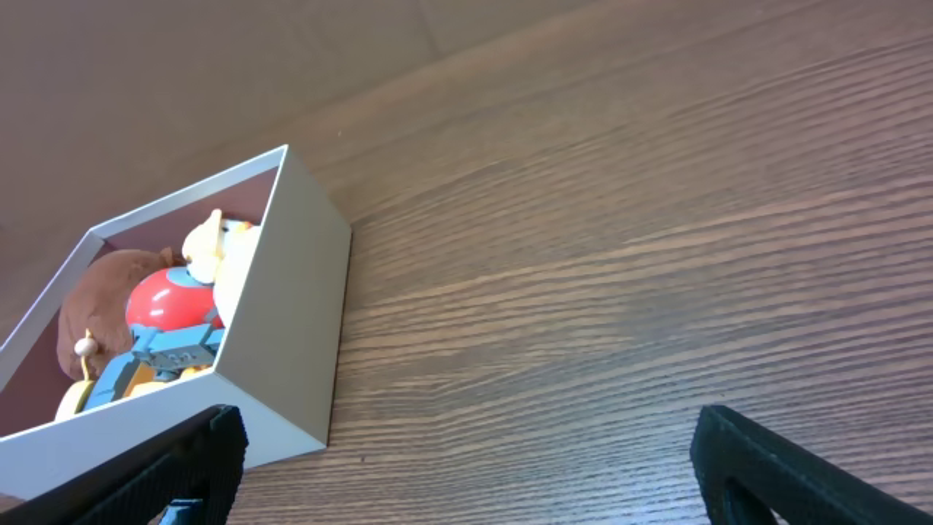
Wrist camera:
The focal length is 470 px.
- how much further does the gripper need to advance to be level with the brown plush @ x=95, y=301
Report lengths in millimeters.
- 202mm
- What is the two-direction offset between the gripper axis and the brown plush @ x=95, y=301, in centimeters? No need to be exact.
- Left: 25cm / down: 8cm
